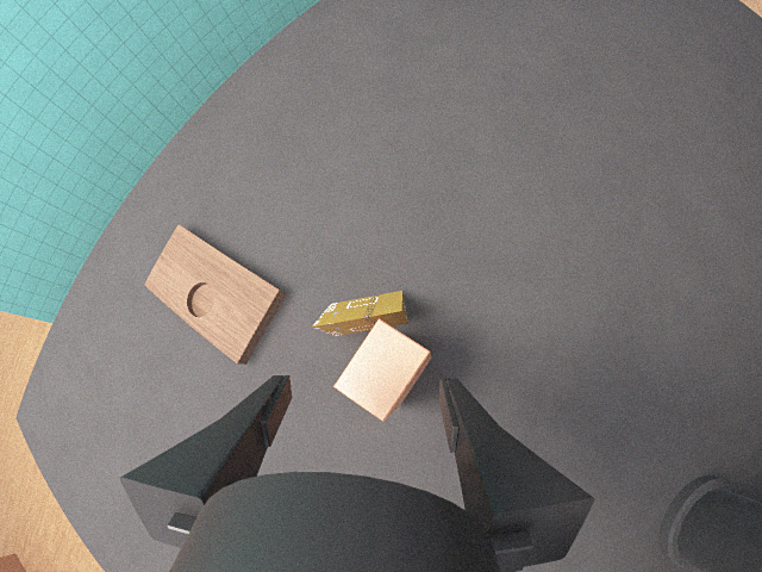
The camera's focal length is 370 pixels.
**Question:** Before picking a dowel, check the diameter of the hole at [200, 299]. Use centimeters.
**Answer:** 3.2

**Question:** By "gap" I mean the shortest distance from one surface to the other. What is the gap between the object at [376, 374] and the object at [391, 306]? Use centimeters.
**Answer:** 0.7

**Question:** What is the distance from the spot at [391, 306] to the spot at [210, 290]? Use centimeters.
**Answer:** 17.8

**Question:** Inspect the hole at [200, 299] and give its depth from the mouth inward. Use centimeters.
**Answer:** 0.8

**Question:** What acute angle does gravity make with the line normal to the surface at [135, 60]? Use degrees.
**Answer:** 90

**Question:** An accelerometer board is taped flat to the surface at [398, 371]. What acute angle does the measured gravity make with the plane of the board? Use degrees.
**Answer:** 90

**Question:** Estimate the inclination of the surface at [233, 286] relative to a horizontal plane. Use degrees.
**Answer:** 0

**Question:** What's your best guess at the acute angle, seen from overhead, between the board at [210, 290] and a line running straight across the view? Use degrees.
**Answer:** 30

